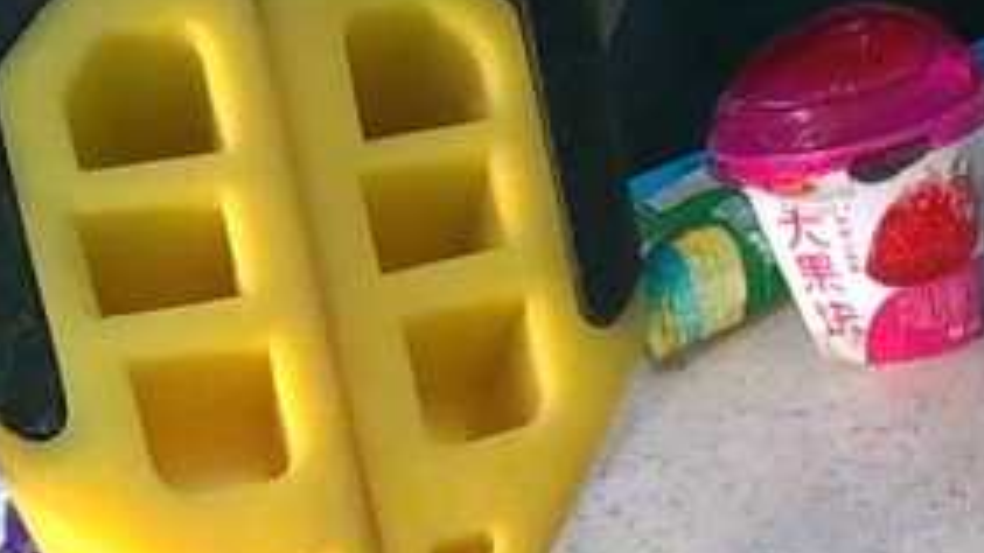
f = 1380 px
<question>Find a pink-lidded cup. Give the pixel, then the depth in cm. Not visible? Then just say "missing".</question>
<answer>(873, 187), 46 cm</answer>
